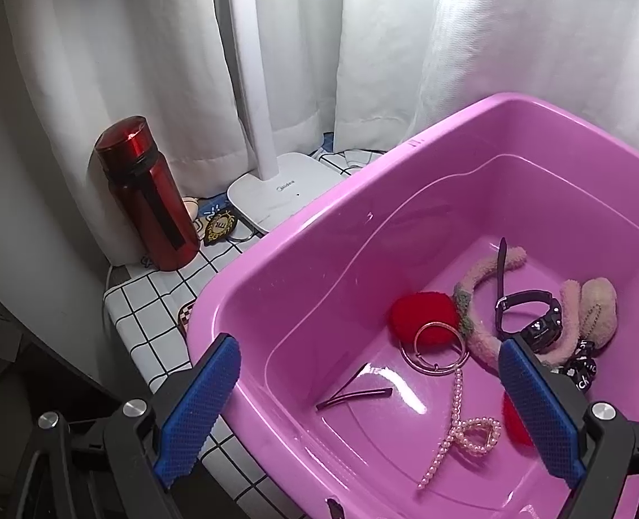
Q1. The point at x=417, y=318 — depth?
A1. Approx. 30.2 centimetres.

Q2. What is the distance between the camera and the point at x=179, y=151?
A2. Approx. 43.8 centimetres.

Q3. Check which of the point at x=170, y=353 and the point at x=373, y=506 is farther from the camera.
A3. The point at x=170, y=353.

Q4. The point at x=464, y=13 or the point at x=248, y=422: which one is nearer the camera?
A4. The point at x=248, y=422.

